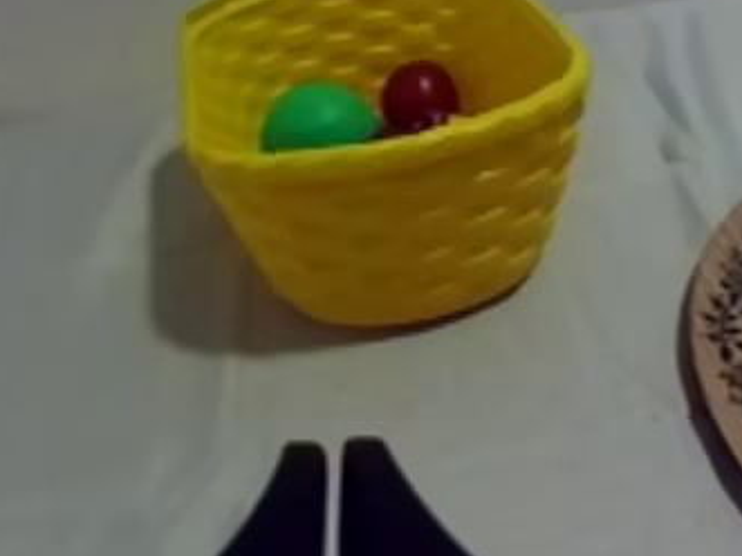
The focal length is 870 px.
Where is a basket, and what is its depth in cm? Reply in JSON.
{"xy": [388, 214], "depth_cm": 37.6}
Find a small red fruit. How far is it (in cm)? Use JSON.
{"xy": [422, 95], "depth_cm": 52.7}
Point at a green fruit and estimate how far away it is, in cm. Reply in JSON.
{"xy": [317, 122], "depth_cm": 47.5}
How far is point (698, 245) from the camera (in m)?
0.425
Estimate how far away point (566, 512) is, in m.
0.324
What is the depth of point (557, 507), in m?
0.328
